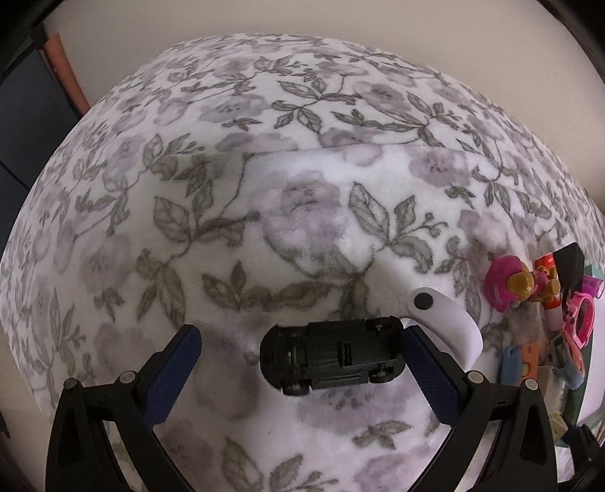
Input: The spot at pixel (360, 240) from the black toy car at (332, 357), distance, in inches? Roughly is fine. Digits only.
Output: 3
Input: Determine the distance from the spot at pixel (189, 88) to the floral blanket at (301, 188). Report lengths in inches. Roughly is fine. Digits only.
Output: 9
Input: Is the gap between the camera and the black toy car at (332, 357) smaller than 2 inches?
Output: No.
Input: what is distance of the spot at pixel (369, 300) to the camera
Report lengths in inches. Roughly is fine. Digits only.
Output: 5
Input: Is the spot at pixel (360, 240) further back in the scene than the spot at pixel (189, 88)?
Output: No.
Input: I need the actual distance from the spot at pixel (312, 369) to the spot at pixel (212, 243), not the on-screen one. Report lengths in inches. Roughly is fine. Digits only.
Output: 4
